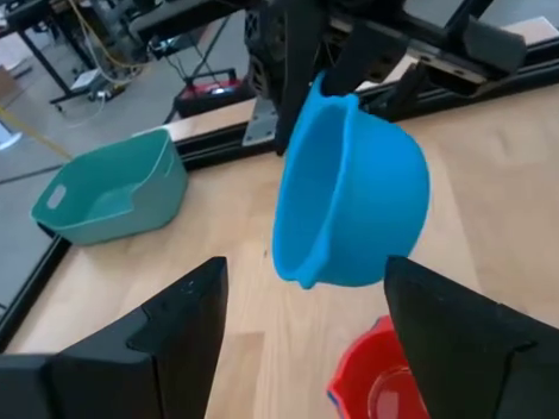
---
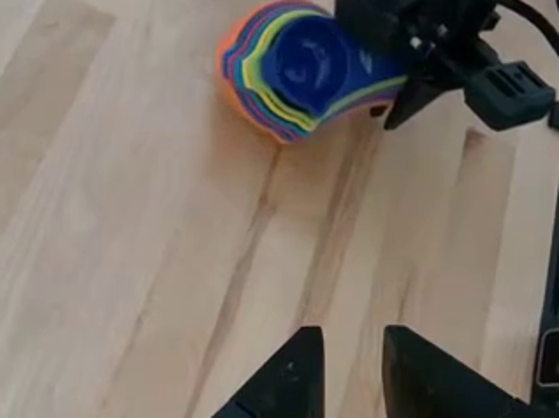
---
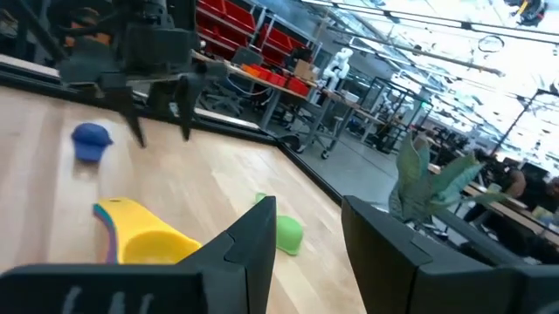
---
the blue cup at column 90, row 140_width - 2 inches.
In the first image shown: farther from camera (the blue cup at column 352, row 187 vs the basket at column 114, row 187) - The basket.
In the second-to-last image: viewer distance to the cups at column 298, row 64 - 14 inches.
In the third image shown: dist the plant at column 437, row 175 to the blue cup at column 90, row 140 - 22 inches.
